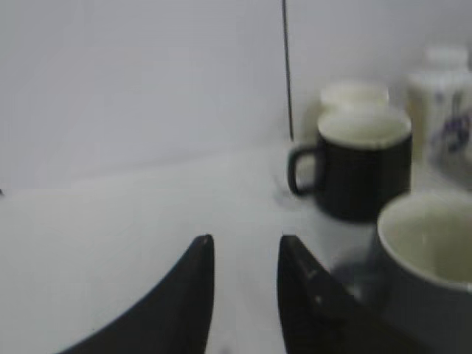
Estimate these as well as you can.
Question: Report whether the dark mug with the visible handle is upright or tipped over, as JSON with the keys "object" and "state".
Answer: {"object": "dark mug", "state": "upright"}

Question: With depth held fixed, what translation aligns the gripper with the spot at 355,95? (in mm) Reply in plain English.
Answer: Move 131 millimetres right and 0 millimetres up.

Question: What's the left-right separation from the fingertips to the black mug at 361,162? (in mm) Reply in plain English.
Answer: Probably 101 millimetres right.

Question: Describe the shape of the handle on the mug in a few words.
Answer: A curved loop

Question: quick check: the gray cup at 428,258 left or right of the tool tip
Reply in plain English.
Answer: Right, judging by the image.

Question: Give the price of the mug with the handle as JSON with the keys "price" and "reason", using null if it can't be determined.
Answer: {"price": null, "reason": "The photo doesn't show what the mug costs."}

